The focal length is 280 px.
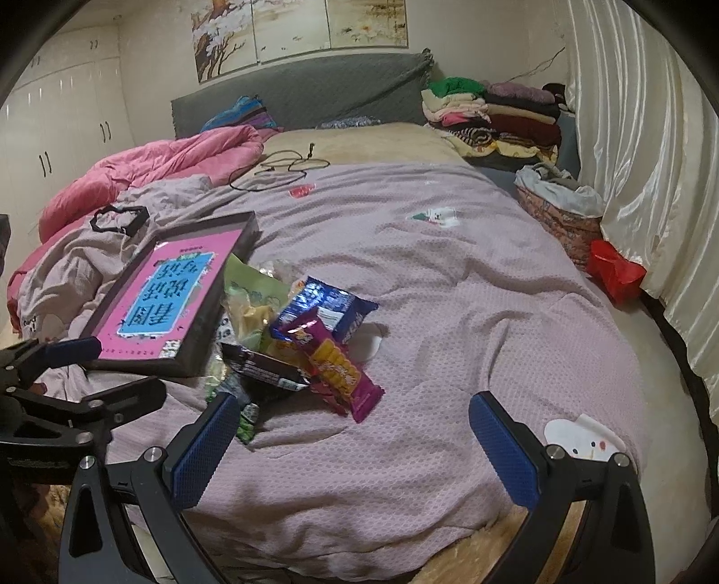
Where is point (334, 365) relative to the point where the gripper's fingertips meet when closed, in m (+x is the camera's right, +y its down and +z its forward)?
(-0.016, -0.002, 0.056)

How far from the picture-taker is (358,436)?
18.6 centimetres

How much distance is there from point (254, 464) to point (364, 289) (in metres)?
0.198

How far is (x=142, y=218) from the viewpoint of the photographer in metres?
0.465

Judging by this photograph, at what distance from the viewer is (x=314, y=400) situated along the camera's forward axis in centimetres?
21.3

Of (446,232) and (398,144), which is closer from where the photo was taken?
(446,232)

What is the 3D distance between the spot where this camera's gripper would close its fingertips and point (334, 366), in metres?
0.058

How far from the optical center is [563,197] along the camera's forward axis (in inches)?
36.14

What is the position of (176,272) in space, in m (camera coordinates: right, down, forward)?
(-0.278, -0.064, 0.358)

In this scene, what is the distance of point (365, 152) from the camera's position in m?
0.858

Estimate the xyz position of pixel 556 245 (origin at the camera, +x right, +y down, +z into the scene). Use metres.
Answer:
(0.323, -0.110, 0.350)

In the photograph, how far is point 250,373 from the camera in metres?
0.182

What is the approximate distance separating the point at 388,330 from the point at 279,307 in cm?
10.4

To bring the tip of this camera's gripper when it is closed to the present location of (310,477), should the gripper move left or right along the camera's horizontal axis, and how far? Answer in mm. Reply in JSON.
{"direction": "left", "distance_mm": 33}

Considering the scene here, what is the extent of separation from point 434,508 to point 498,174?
1.642 m

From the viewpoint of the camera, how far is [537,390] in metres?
0.196

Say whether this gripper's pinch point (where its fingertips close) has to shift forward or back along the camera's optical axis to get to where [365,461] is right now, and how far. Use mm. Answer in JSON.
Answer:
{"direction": "forward", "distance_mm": 46}

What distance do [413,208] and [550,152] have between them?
1.554 metres

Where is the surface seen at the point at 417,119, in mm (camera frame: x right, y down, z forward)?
(450, -1435, 1623)

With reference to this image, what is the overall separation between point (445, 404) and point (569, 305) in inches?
8.23

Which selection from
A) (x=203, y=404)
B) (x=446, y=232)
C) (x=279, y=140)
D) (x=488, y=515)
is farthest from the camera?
(x=279, y=140)

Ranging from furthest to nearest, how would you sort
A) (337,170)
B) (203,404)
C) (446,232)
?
(337,170), (446,232), (203,404)

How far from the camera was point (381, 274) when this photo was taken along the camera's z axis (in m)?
0.300

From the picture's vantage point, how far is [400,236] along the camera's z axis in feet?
1.136

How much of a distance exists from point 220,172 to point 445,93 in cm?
143.7

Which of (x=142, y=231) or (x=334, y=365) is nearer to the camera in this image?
(x=334, y=365)

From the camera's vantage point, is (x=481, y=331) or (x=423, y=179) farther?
(x=423, y=179)
